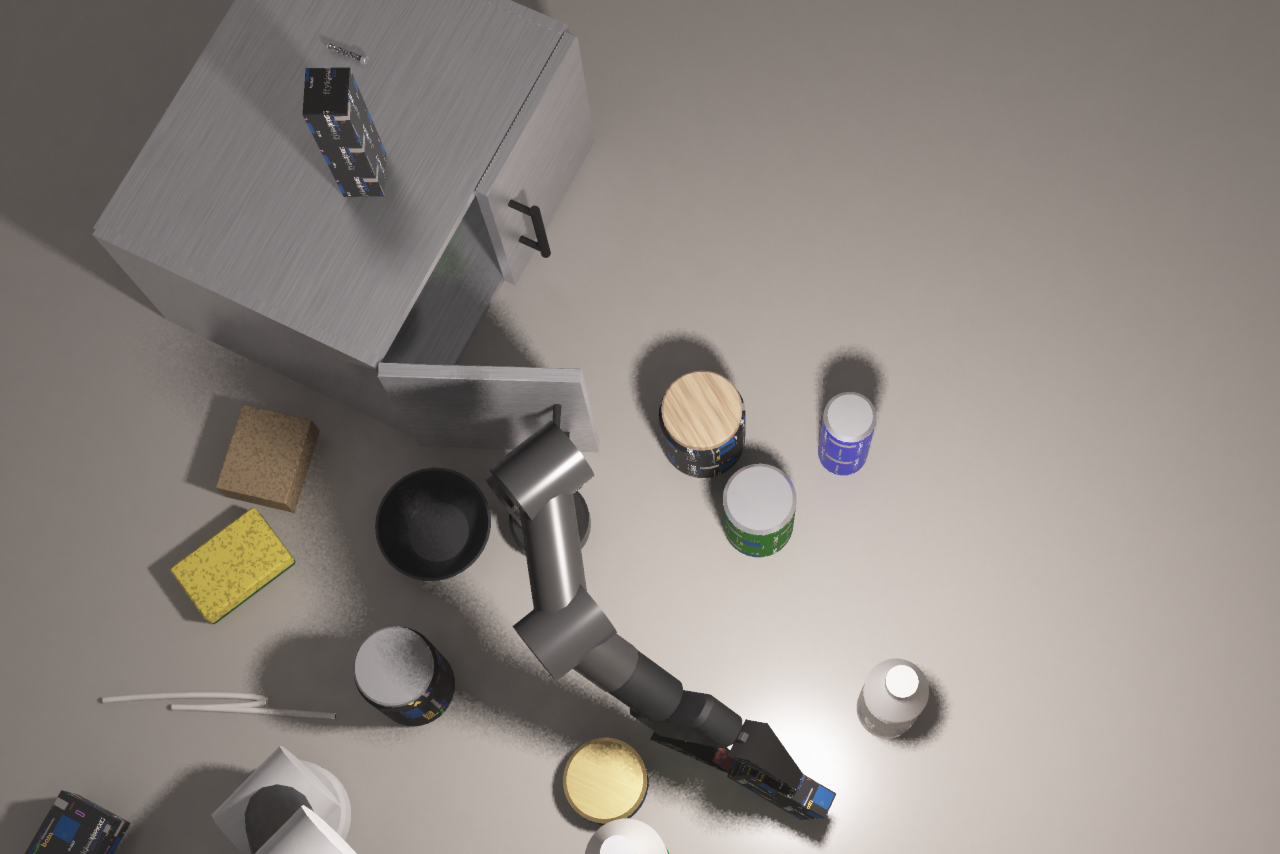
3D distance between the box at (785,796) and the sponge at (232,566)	63 centimetres
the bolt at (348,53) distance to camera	180 centimetres
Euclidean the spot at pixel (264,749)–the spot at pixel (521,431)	42 centimetres
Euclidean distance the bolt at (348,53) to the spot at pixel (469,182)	19 centimetres
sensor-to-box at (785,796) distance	171 centimetres
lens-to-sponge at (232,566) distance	188 centimetres
